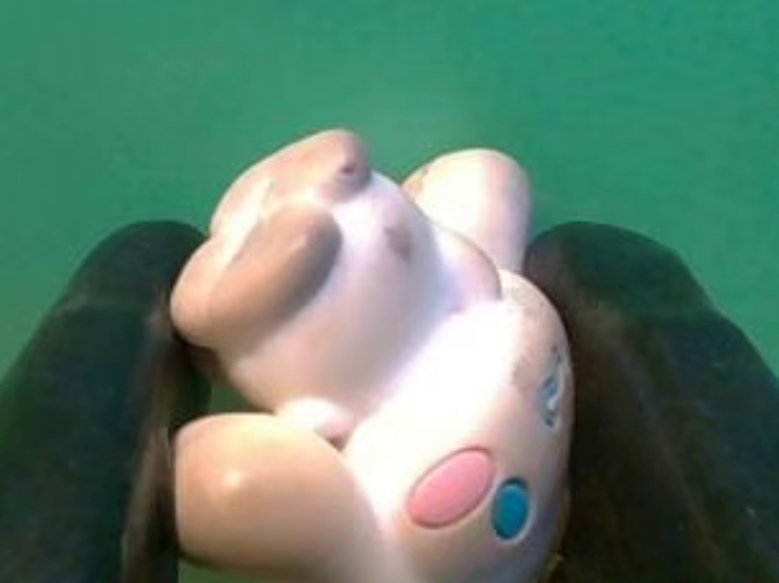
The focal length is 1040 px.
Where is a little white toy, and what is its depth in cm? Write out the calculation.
Pixel: (393, 490)
Endpoints: (243, 394), (571, 394)
Span in the image = 571 − 243 = 328 px
Real span ≈ 2.5 cm
Distance = focal length × real span ÷ span in the image = 1040 × 2.5 ÷ 328 = 7.9 cm
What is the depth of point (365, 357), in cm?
7.8
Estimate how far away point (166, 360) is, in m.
0.078
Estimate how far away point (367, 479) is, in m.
0.076
